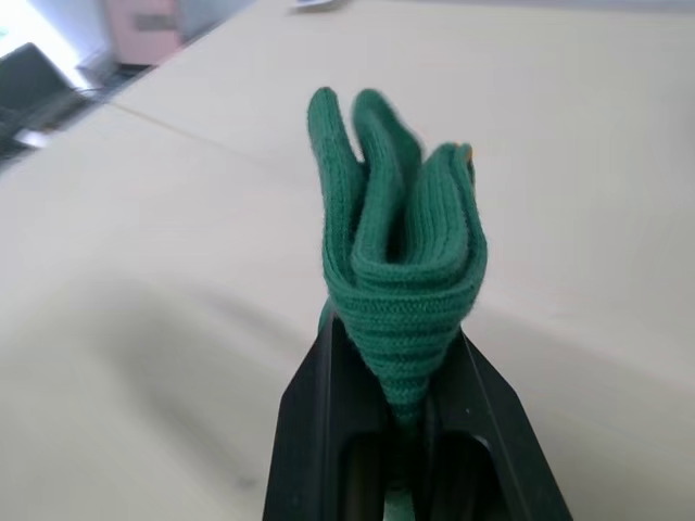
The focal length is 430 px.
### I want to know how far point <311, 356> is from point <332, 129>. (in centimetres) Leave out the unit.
4.3

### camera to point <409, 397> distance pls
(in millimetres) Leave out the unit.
61

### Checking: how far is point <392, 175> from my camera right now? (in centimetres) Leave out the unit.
7.6

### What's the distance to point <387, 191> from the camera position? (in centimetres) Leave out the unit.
7.3

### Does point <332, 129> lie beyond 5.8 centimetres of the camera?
yes

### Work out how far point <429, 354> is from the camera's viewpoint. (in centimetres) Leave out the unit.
6.1

